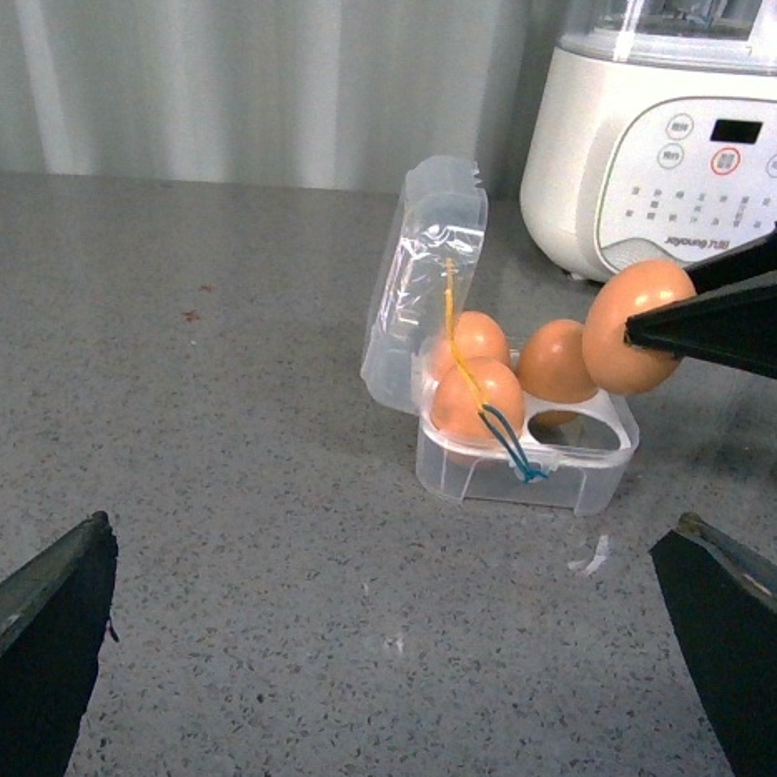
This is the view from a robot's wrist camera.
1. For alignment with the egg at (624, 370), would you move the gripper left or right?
right
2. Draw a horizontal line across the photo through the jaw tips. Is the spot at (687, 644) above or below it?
below
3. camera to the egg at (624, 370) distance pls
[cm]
about 27.3 centimetres
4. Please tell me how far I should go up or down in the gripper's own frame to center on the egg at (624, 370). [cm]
5.7 centimetres down
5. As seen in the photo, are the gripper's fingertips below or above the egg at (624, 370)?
below
